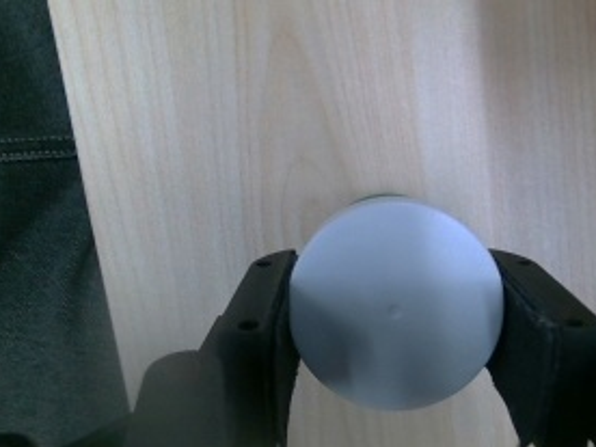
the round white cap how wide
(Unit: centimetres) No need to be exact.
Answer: ~3 cm.
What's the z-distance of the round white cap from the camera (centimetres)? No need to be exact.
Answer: ~7 cm.
